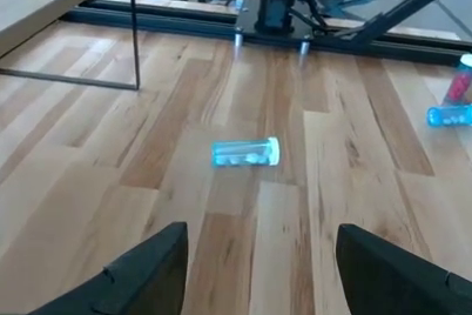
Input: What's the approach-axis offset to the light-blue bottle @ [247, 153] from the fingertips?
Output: Approximately 25.7 centimetres.
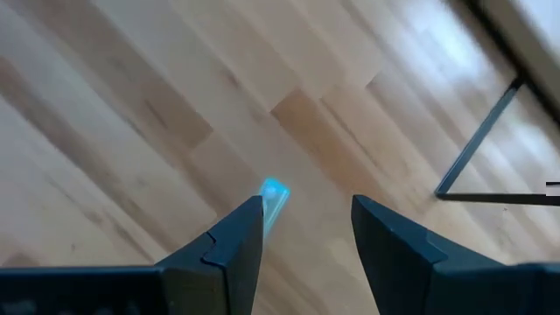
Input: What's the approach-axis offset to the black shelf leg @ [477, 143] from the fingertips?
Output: Approximately 20.7 centimetres.
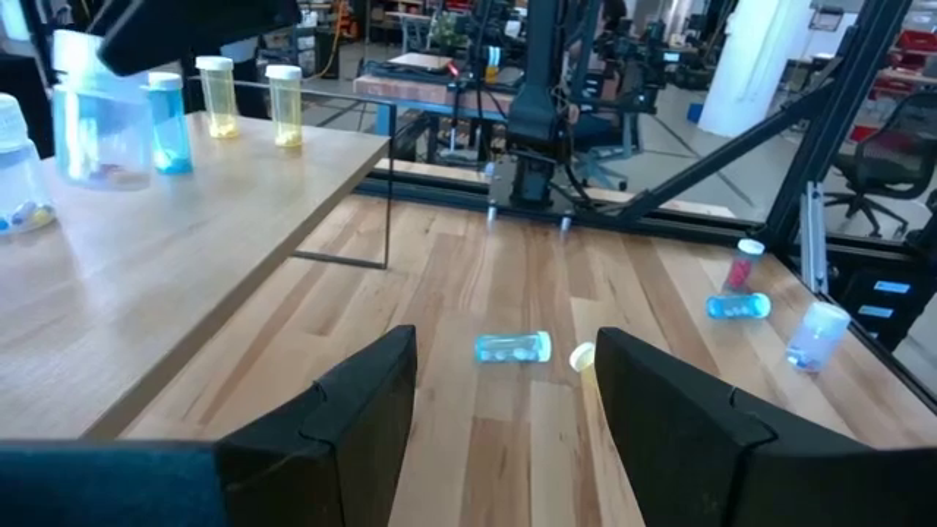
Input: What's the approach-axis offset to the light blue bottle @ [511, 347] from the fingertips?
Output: Approximately 26.9 centimetres.
